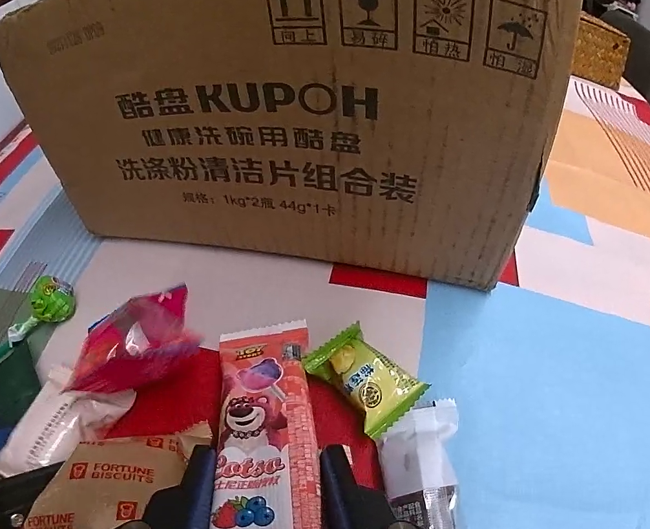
Roughly how far is point [121, 228] from the lime-green sweet at [364, 386] in the actual scene in mm? A rough figure will do.
=> Around 160mm, point to point.
How distant is the cardboard box at [294, 118] from point [563, 427] in mm? A rough figure will do.
=> It comes to 162mm.
Of the lime-green sweet at [364, 386] and the long pink Lotso bear wrapper at [265, 473], which is a longer way from the camera?
=> The more distant is the lime-green sweet.
i need the depth for the cardboard box at [294, 118]
Measure in mm. A rough figure will do.
=> 135mm.
Tell me the distance from the viewpoint to the small white-and-dark sachet at [420, 466]. Measure in mm. A rough figure will do.
=> The depth is 119mm.
Along the viewing direction, how far away is point [501, 315] in mm? A rough figure will do.
=> It's about 176mm away.
In terms of distance to the camera, which is greater: point [563, 427] or point [487, 526]?
=> Point [563, 427] is deeper.
Say how far point [501, 315] is from the long pink Lotso bear wrapper at [265, 473]. Measure in mm. A rough figure will do.
=> Approximately 134mm.
